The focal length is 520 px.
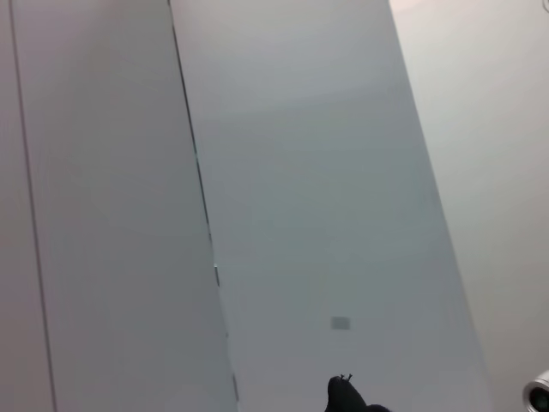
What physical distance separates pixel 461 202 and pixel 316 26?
64.4cm

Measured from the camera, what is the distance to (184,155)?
3.145 feet

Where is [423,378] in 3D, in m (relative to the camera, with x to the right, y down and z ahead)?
(0.243, 0.267, 0.828)

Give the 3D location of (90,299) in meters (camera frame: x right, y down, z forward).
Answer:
(-0.222, 0.114, 0.656)

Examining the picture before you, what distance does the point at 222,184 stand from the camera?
38.20 inches

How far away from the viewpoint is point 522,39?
1324 millimetres

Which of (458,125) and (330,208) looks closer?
(330,208)

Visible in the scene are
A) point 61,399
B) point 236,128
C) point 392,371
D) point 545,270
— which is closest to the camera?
point 61,399

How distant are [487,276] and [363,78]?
680mm

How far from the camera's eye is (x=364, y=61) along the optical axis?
0.94 meters

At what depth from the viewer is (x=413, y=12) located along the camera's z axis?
1423mm

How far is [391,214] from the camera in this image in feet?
2.89

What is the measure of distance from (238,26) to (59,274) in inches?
24.11

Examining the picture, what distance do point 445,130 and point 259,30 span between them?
0.62 m

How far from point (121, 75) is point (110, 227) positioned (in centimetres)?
26.9

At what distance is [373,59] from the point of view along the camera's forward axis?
3.063ft

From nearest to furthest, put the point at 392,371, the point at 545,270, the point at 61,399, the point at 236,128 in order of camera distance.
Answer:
the point at 61,399 → the point at 392,371 → the point at 236,128 → the point at 545,270

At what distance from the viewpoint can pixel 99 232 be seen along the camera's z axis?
70.2 cm

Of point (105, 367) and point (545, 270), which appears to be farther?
point (545, 270)

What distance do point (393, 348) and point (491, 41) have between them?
2.947 ft

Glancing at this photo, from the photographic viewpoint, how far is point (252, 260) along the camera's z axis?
0.93 metres

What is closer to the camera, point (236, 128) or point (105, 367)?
point (105, 367)

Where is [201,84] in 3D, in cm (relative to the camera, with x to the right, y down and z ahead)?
(-13.1, -24.0, 101.5)
